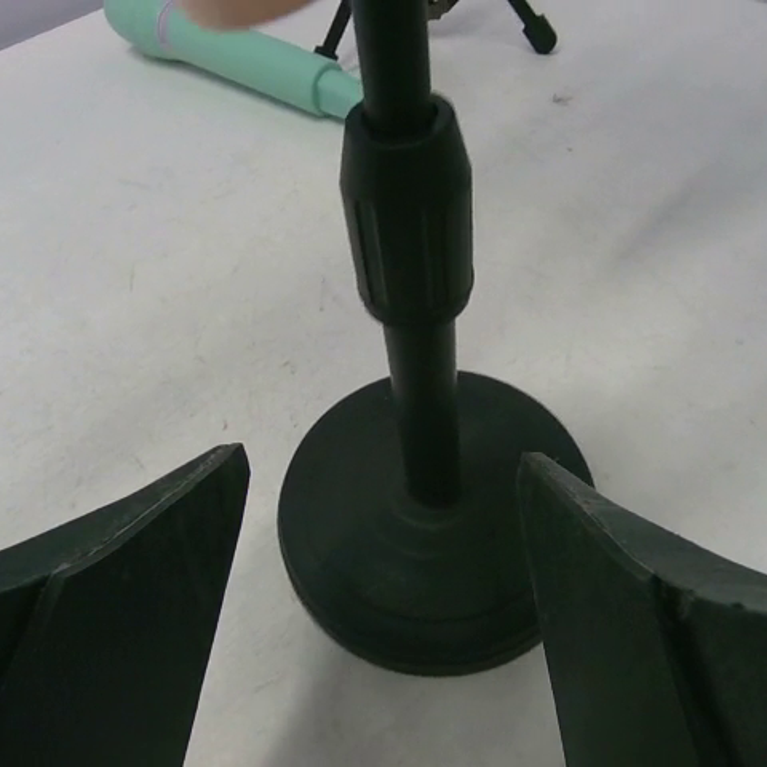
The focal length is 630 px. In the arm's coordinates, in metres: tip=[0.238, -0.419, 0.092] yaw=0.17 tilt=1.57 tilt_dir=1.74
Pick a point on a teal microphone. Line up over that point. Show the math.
Teal microphone: pixel (259, 63)
Spot straight below the gripper: (396, 569)
Error right in the picture ≈ -0.088 m
Error up in the picture ≈ 0.314 m
Picture right, in the arm's axes = (cos(yaw), sin(yaw)) = (cos(0.17), sin(0.17)) = (0.986, 0.169)
Picture up, in the arm's axes = (-sin(yaw), cos(yaw)) = (-0.169, 0.986)
Move = error right × picture right + error up × picture up = -0.088 × (0.986, 0.169) + 0.314 × (-0.169, 0.986) = (-0.140, 0.295) m
New position = tip + move = (0.238, -0.419) + (-0.140, 0.295) = (0.098, -0.124) m
Length of the move = √((-0.140)² + 0.295²) = 0.327 m
Lined up to begin with (within 0.02 m)? 0.327 ≥ 0.02, so no
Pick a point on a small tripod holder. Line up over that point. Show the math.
Small tripod holder: pixel (539, 32)
Spot straight below the gripper: (396, 569)
Error right in the picture ≈ 0.086 m
Error up in the picture ≈ 0.347 m
Picture right, in the arm's axes = (cos(yaw), sin(yaw)) = (cos(0.17), sin(0.17)) = (0.986, 0.169)
Picture up, in the arm's axes = (-sin(yaw), cos(yaw)) = (-0.169, 0.986)
Move = error right × picture right + error up × picture up = 0.086 × (0.986, 0.169) + 0.347 × (-0.169, 0.986) = (0.026, 0.357) m
New position = tip + move = (0.238, -0.419) + (0.026, 0.357) = (0.264, -0.062) m
Length of the move = √(0.026² + 0.357²) = 0.358 m
Lined up to begin with (within 0.02 m)? 0.358 ≥ 0.02, so no
